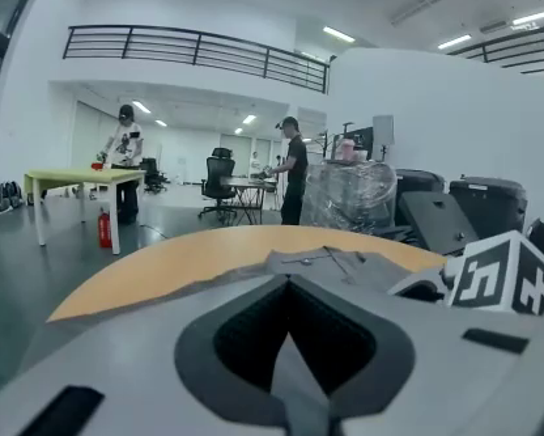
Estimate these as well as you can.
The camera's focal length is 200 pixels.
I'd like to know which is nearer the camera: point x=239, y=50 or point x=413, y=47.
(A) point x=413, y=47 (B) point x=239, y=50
B
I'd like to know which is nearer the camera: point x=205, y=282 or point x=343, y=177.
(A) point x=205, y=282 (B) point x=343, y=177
A
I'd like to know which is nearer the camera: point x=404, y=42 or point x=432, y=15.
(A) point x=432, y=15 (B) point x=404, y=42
A
